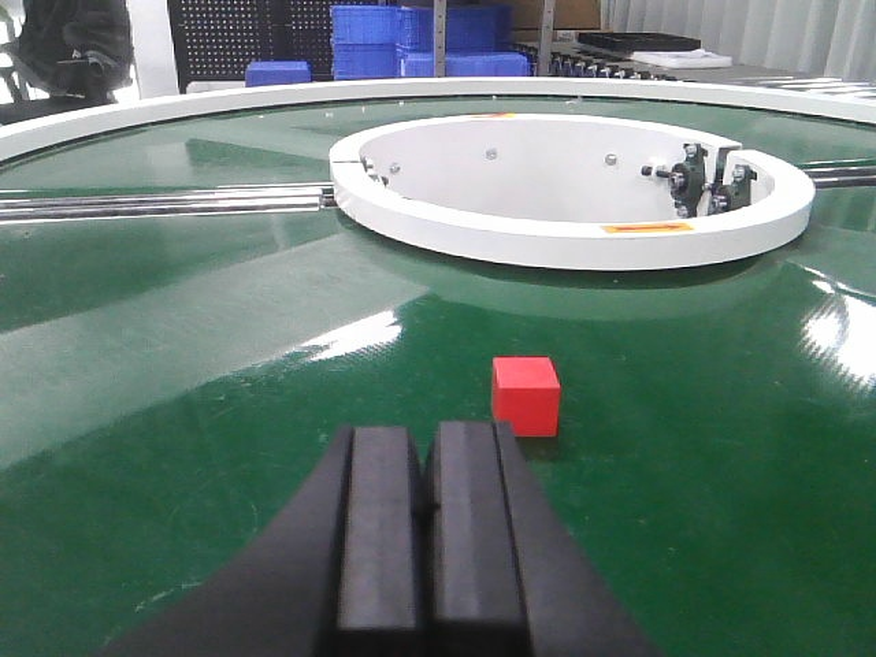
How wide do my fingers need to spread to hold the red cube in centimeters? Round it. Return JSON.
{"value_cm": 4}

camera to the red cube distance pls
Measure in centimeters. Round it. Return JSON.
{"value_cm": 39}

